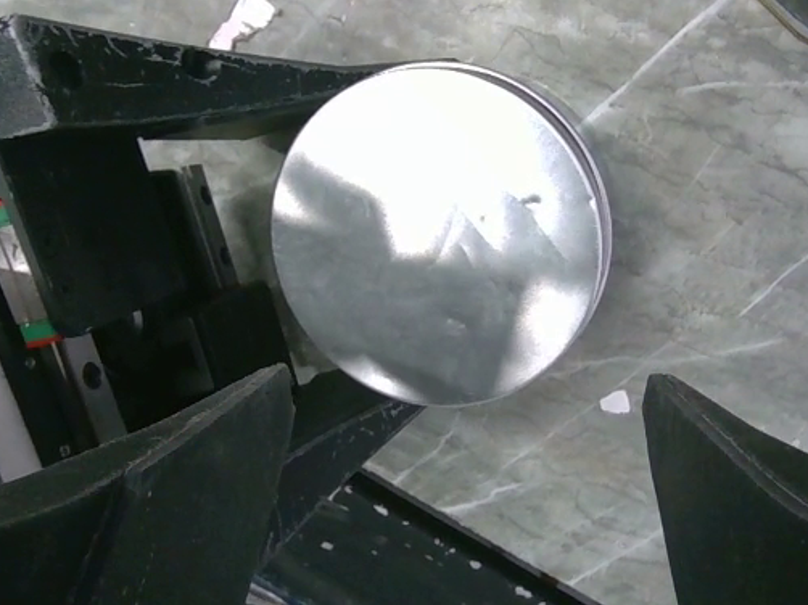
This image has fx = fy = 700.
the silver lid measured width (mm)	82
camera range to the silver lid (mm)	162
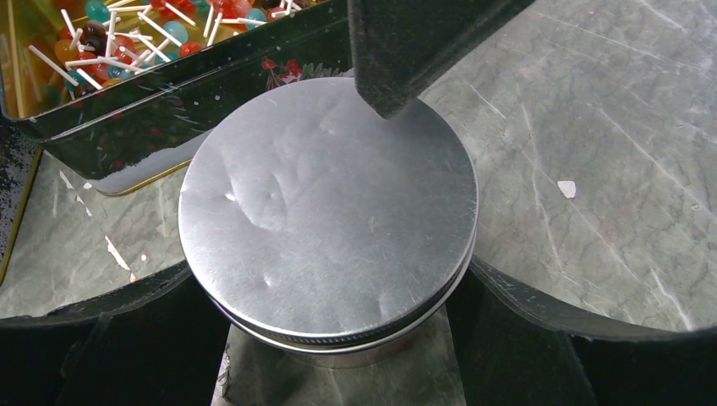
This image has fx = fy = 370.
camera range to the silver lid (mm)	98
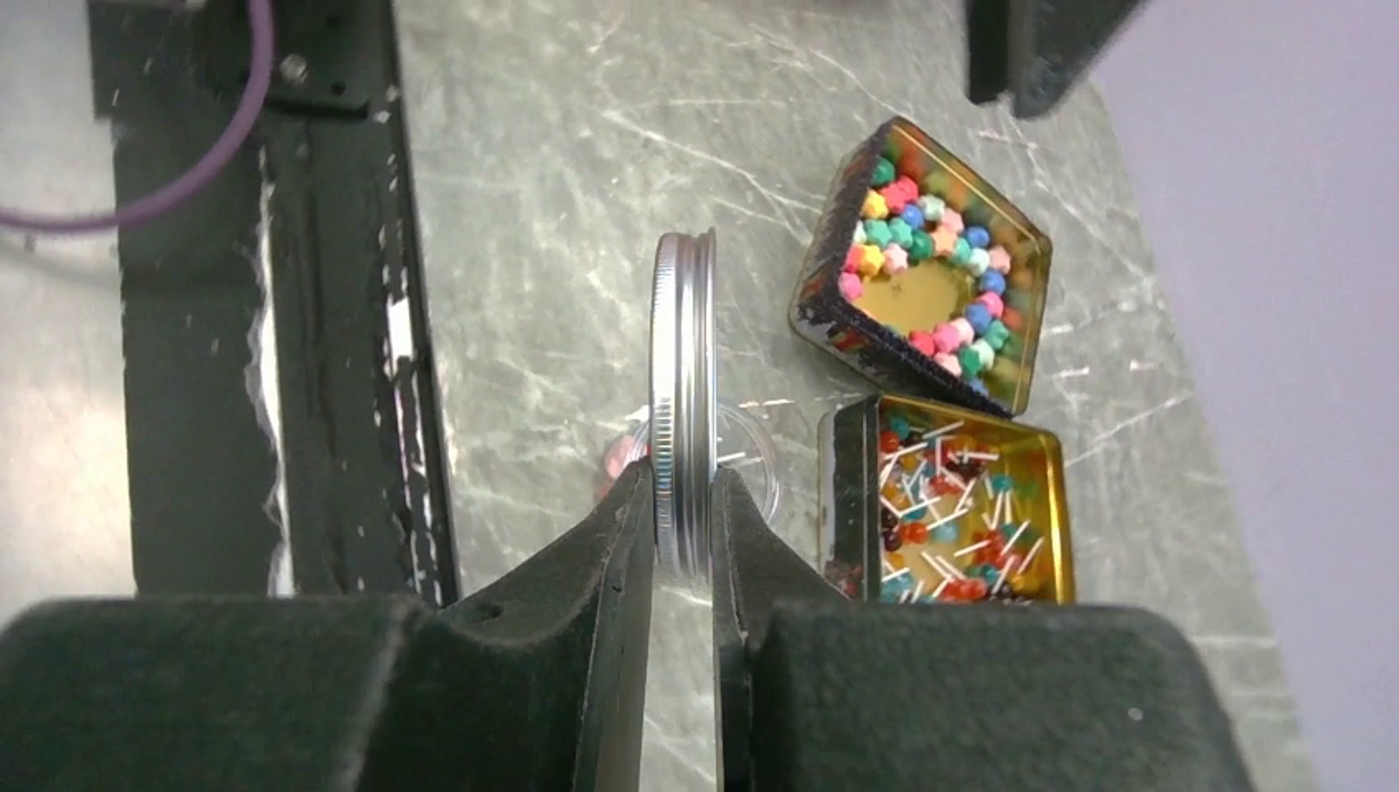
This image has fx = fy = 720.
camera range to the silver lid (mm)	141
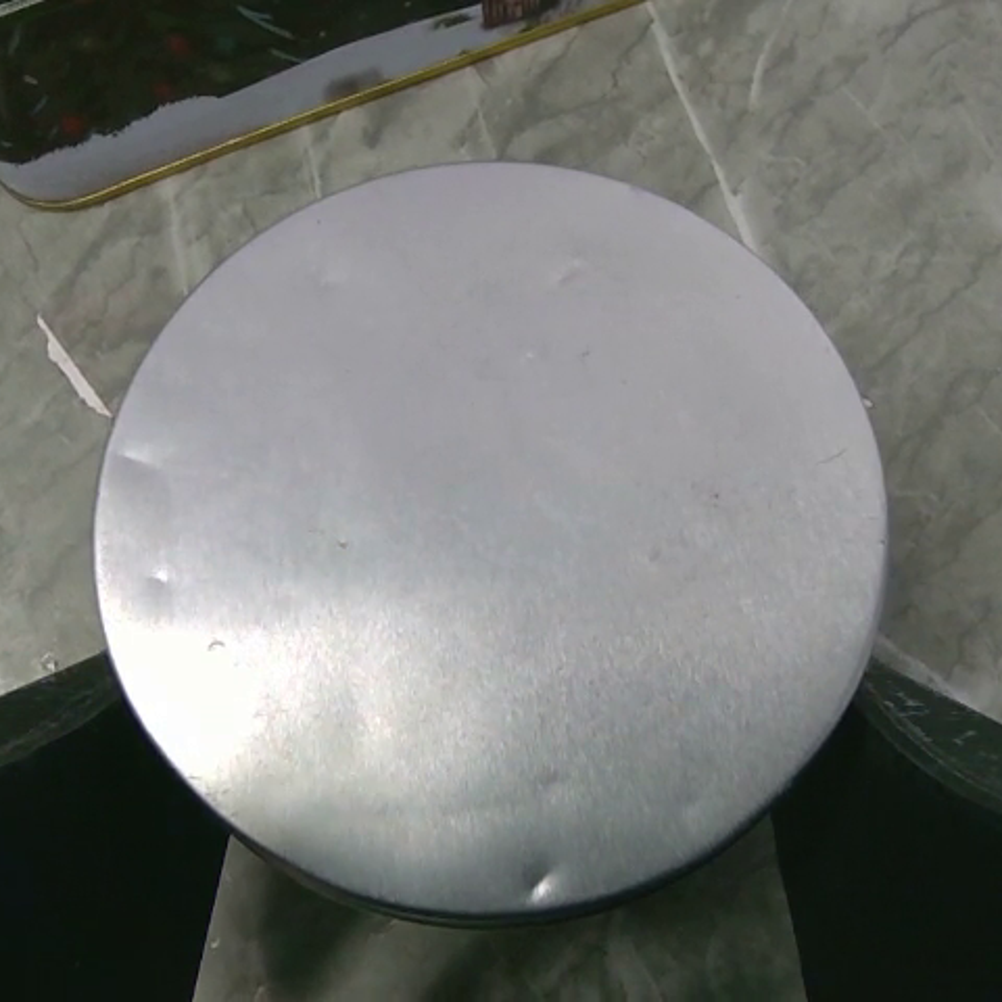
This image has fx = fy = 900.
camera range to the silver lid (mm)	91
